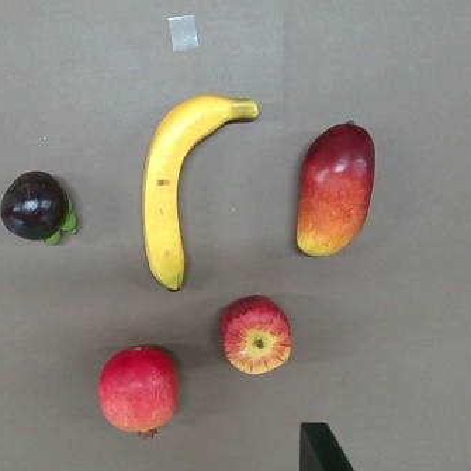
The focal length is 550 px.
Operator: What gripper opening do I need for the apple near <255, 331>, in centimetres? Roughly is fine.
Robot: Approximately 6 centimetres.
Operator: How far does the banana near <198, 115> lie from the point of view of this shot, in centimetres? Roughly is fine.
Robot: It's about 48 centimetres away.
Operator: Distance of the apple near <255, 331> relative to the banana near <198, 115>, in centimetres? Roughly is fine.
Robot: My estimate is 20 centimetres.
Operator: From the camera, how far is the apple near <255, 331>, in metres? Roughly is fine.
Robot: The camera is 0.48 metres from the apple near <255, 331>.
